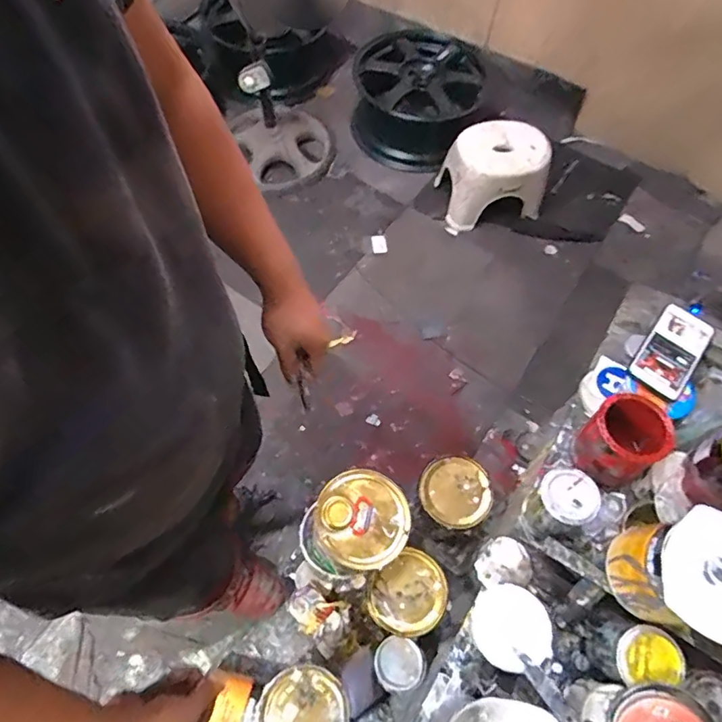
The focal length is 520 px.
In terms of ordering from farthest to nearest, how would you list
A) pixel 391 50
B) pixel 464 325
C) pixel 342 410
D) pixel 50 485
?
pixel 391 50, pixel 464 325, pixel 342 410, pixel 50 485

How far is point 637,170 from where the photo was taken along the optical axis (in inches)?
78.59

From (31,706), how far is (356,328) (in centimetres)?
124.8

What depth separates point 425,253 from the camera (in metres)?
1.761

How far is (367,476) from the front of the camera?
0.946m

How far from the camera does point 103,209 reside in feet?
0.816

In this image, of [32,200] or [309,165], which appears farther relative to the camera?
[309,165]

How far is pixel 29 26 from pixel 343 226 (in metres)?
1.619

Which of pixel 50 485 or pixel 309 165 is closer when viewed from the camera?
pixel 50 485

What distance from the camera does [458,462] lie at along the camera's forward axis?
1.182 meters

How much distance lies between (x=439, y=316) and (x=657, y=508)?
1046mm

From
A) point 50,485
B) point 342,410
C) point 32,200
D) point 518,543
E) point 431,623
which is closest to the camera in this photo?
point 32,200

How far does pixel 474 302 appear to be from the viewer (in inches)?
68.64

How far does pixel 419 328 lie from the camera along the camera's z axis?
158.5 cm

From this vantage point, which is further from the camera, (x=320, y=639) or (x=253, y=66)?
(x=253, y=66)

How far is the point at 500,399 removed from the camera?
1.500 m

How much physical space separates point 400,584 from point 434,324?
82.0 centimetres

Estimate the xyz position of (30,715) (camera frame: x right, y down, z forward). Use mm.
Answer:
(-234, 251, 371)

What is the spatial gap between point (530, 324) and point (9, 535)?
164.9 centimetres

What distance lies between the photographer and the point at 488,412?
148.5cm

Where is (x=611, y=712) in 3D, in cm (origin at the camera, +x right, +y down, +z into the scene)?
(28.3, 39.7, 59.1)

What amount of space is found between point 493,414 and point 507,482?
0.190 m

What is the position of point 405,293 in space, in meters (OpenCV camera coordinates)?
(0.144, -0.215, 1.675)
